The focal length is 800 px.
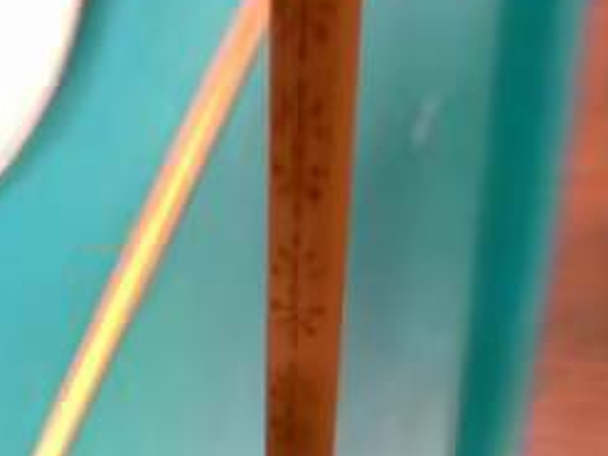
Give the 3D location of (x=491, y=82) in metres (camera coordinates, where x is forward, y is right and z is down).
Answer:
(0.193, 0.044, -0.034)

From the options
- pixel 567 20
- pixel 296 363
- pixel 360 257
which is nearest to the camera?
pixel 296 363

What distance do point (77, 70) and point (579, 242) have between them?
13.5 centimetres

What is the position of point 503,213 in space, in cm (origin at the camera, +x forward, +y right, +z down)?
(19.8, 4.9, -0.3)

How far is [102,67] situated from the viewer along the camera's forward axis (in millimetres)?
207

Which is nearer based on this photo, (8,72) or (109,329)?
(8,72)

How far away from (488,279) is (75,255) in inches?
4.39

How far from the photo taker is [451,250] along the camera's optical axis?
20.4cm

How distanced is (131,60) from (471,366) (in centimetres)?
11.8

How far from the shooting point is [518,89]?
19.1 centimetres

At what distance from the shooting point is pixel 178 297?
8.61 inches

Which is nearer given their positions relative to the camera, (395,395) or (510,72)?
(510,72)

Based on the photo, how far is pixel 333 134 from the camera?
6.5 centimetres

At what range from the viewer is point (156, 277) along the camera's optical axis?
0.218 meters

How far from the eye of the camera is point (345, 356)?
0.703ft

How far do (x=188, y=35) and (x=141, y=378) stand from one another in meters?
0.095

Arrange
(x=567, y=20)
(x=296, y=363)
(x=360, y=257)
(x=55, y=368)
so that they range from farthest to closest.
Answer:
1. (x=55, y=368)
2. (x=360, y=257)
3. (x=567, y=20)
4. (x=296, y=363)

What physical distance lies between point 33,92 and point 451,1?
0.102 meters

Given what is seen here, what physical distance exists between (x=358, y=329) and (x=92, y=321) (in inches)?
2.96

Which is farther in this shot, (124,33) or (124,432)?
(124,432)

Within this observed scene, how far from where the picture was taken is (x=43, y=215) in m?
0.219

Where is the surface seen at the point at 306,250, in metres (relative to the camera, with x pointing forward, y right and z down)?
(0.068, 0.000, 0.002)

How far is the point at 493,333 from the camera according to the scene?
205 millimetres
